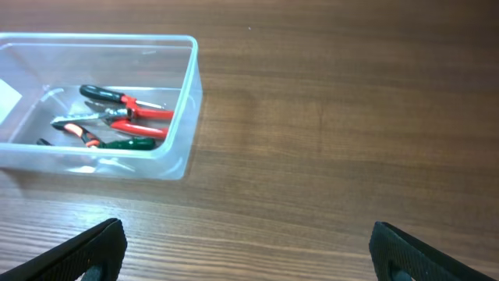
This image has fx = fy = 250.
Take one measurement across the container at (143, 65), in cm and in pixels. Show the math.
Actual span ≈ 19.7 cm
Edges: (99, 174), (101, 34)
Span in the image = √((101 - 99)² + (174 - 34)²) = 140 px
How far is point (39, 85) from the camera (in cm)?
42.7
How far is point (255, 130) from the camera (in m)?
0.38
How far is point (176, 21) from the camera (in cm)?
52.8
